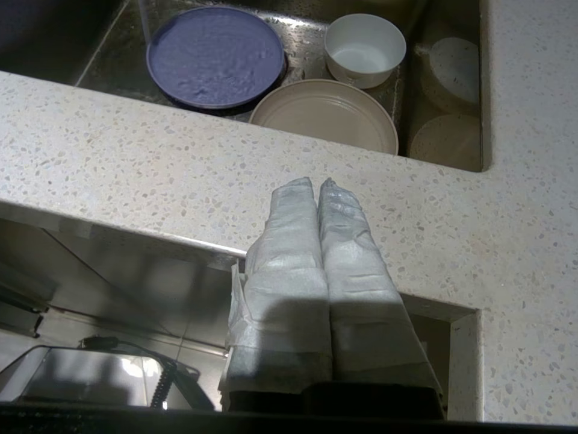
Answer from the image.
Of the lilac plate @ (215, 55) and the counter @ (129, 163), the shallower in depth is the counter.
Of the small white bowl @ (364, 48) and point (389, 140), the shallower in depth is point (389, 140).
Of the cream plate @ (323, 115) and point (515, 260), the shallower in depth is point (515, 260).
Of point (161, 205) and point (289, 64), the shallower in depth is point (161, 205).
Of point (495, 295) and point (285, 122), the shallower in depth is point (495, 295).
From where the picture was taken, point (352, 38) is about 604 mm away.
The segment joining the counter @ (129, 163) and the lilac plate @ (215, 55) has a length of 378 mm.
